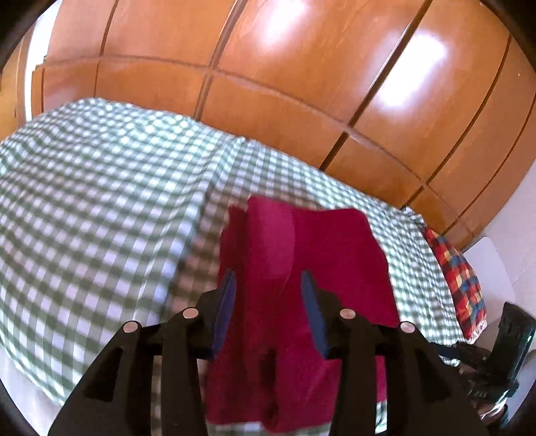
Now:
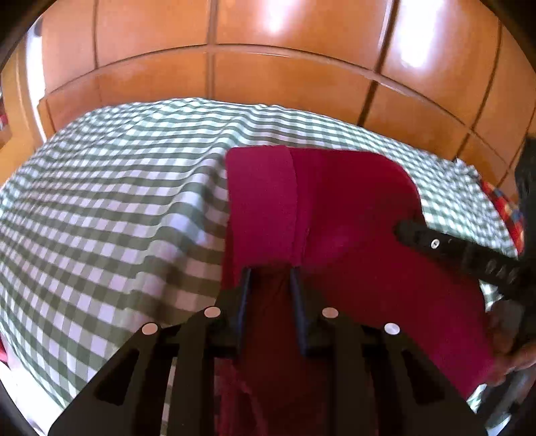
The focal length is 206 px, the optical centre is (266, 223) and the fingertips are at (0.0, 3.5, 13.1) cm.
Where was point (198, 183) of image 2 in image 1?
[191, 217]
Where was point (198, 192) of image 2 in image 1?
[191, 225]
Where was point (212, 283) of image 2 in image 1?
[197, 294]
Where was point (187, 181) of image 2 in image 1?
[180, 211]
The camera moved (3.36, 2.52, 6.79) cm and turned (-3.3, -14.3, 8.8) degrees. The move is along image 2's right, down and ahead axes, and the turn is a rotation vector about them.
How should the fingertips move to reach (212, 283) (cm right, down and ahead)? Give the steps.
Same point in image 1: (197, 294)
Lens distortion: small
With the camera's turn undone = (197, 294) rotated by (3.3, 14.3, -8.8) degrees = (261, 284)
Parallax in x = 261 - 212 = 49 px
Pixels from centre = 261 - 266 = -5 px
Depth = (focal length * move right - pixels from centre * move ahead) / parallax = (206 * 3.36 - (-5) * 6.79) / 49 = (692.16 - (-33.95)) / 49 = 726.11 / 49 = 14.8 cm
Right of the camera ≈ -4.1 cm
Down from the camera ≈ 4.6 cm
From the fingertips = (right, down, depth) - fingertips = (-4.1, 4.6, 14.8) - (0.0, 3.5, 13.1) = (-4.1, 1.1, 1.7) cm
Between the fingers? maybe
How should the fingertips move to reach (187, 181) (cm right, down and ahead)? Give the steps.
Same point in image 1: (180, 211)
Lens distortion: small
With the camera's turn undone = (180, 211) rotated by (3.3, 14.3, -8.8) degrees = (234, 209)
Parallax in x = 234 - 187 = 47 px
Pixels from centre = 234 - 266 = -32 px
Depth = (focal length * move right - pixels from centre * move ahead) / parallax = (206 * 3.36 - (-32) * 6.79) / 47 = (692.16 - (-217.28)) / 47 = 909.44 / 47 = 19.3 cm
Right of the camera ≈ -7.9 cm
Down from the camera ≈ -4.1 cm
From the fingertips = (right, down, depth) - fingertips = (-7.9, -4.1, 19.3) - (0.0, 3.5, 13.1) = (-7.9, -7.6, 6.2) cm
Between the fingers? no
